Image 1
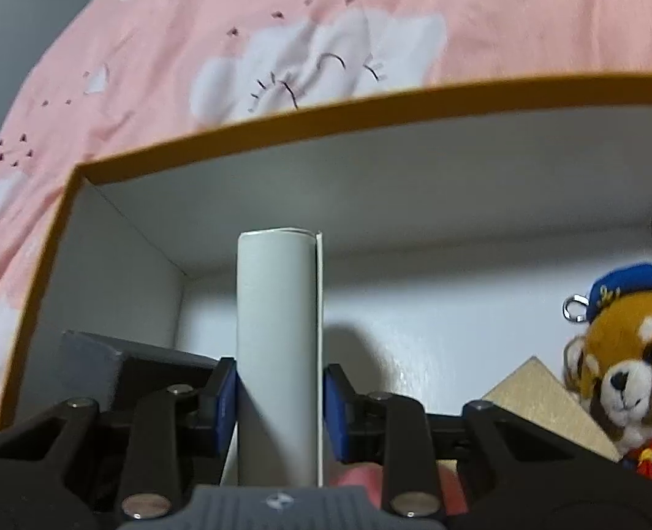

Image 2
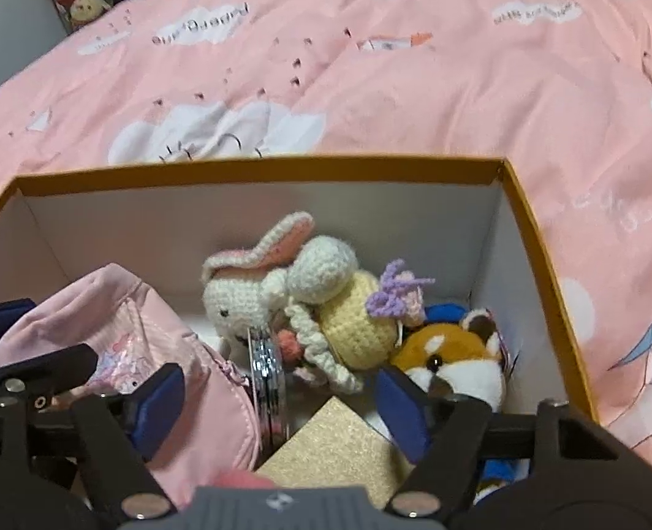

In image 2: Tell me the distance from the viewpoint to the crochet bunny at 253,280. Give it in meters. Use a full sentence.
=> By my estimate, the crochet bunny at 253,280 is 0.244 meters from the camera.
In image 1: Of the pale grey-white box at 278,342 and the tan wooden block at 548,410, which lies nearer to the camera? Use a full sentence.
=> Out of the pale grey-white box at 278,342 and the tan wooden block at 548,410, closest to the camera is the pale grey-white box.
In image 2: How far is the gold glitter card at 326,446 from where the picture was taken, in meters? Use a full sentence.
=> Along the camera's viewing axis, the gold glitter card at 326,446 is 0.189 meters out.
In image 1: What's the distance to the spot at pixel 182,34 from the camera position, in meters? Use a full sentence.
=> In camera coordinates, the spot at pixel 182,34 has a depth of 0.481 meters.
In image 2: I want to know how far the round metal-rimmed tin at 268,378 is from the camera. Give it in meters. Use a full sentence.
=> Along the camera's viewing axis, the round metal-rimmed tin at 268,378 is 0.196 meters out.
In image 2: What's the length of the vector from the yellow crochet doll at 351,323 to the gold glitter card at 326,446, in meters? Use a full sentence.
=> Between the yellow crochet doll at 351,323 and the gold glitter card at 326,446, the distance is 0.060 meters.
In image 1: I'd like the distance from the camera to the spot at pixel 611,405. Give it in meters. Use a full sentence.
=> In camera coordinates, the spot at pixel 611,405 has a depth of 0.145 meters.
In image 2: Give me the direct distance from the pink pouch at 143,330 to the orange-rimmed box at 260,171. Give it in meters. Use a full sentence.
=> The 3D distance between the pink pouch at 143,330 and the orange-rimmed box at 260,171 comes to 0.099 meters.
